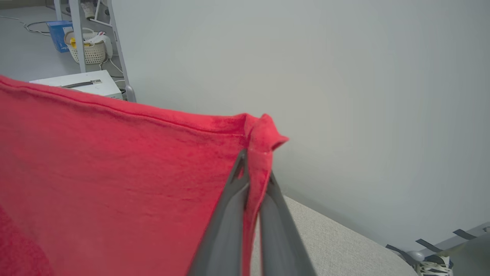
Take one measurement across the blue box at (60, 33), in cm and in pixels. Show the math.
Actual span ≈ 18.8 cm
Edge pixels: (59, 21), (63, 52)
Span in pixels = √((63 − 59)² + (52 − 21)²) = 31 px
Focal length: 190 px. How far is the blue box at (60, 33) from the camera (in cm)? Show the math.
Depth = focal length × actual span / span in pixels = 190 × 18.8 / 31 = 115.2 cm
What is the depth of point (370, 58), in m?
0.32
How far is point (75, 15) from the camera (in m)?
0.84
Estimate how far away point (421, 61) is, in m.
0.29
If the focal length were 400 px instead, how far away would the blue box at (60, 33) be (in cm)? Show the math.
Depth = focal length × actual span / span in pixels = 400 × 18.8 / 31 = 242.6 cm
